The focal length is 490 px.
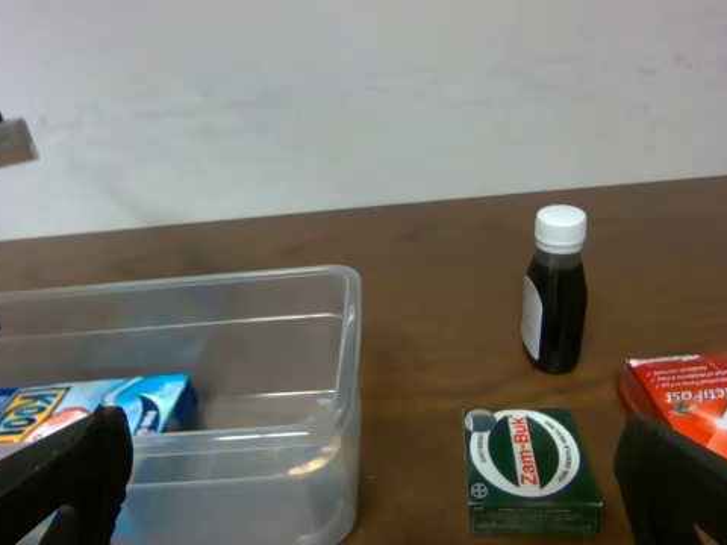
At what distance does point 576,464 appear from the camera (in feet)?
0.812

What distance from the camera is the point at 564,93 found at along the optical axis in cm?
53.0

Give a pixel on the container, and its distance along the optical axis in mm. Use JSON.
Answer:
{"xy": [271, 303], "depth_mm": 309}

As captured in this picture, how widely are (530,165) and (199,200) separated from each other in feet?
1.325

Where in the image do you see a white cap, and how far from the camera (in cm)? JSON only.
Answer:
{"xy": [561, 230], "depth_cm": 28.4}

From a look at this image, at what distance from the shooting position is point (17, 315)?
31.6 centimetres

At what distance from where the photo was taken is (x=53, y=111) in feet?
1.828

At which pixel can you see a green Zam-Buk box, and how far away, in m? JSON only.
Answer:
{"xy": [532, 470], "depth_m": 0.247}

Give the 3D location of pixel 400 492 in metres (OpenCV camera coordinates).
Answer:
(0.021, 0.124, 0.276)

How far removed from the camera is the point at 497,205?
0.582m

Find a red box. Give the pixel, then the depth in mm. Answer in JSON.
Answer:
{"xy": [718, 417], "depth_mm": 250}

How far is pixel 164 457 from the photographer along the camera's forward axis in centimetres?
19.7

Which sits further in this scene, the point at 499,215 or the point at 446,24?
the point at 499,215

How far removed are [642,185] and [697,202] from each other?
0.215 ft

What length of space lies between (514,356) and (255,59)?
401mm

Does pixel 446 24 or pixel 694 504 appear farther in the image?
pixel 446 24

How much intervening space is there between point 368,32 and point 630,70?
0.283m

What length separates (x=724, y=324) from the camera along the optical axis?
358mm

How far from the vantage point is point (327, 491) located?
218mm

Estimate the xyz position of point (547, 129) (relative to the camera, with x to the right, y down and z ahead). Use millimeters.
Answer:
(209, -163, 552)
